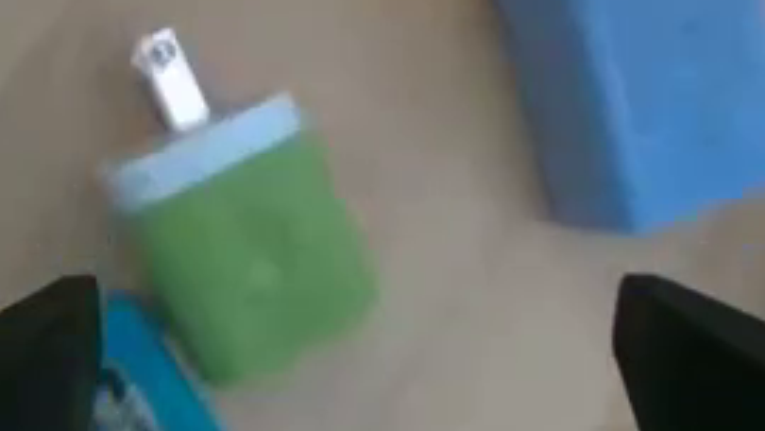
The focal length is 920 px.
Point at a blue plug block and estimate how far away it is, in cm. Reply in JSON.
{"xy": [638, 9], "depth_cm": 16.9}
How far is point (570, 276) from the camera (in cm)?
19.3
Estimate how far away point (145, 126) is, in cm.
16.6
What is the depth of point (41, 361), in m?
0.09
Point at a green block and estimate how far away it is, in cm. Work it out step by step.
Position in the image: (242, 225)
Endpoints: (198, 131), (299, 353)
Apparent size = √((299 − 198)² + (353 − 131)²) = 244 px
Physical size ≈ 4.2 cm
Depth = focal length × physical size ÷ apparent size = 920 × 4.2 ÷ 244 = 15.8 cm
